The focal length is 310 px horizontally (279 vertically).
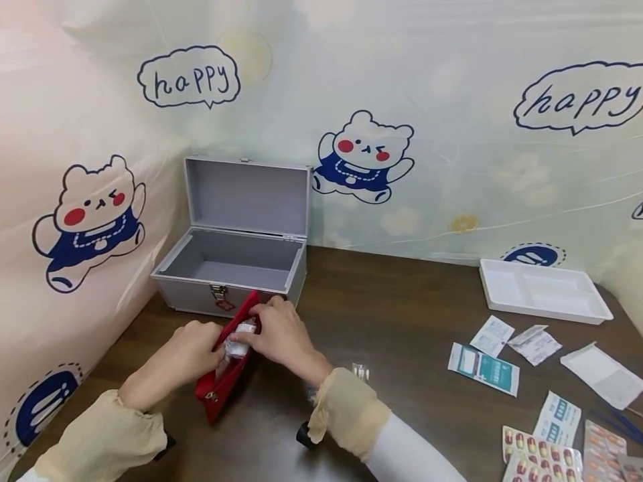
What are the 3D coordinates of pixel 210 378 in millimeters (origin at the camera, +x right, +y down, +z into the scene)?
(-146, 201, 421)

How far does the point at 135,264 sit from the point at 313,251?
0.411 m

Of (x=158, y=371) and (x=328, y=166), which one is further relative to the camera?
(x=328, y=166)

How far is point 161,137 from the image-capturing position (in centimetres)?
59.1

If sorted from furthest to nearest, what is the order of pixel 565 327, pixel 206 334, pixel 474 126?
pixel 565 327
pixel 474 126
pixel 206 334

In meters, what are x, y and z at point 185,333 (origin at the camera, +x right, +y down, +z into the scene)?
(-0.174, 0.132, 0.410)

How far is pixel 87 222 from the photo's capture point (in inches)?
18.16

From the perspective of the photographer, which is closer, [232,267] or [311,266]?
[232,267]

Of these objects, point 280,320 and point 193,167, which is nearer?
point 280,320

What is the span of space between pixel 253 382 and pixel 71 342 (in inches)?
11.36

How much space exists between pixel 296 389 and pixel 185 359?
243 mm

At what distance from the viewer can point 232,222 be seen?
70.4cm

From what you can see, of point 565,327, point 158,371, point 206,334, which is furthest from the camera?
point 565,327

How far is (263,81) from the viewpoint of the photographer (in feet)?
1.809

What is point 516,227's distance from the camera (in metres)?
0.654

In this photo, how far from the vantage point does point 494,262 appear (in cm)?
72.7

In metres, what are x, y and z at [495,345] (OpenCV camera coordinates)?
(0.333, 0.222, 0.590)

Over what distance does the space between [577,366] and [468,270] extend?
11.19 inches

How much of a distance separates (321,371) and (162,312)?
0.405 metres

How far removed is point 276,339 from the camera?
42.6 cm

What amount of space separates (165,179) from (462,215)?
1.972 ft

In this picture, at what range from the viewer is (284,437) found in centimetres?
47.2

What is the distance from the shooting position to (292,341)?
16.68 inches
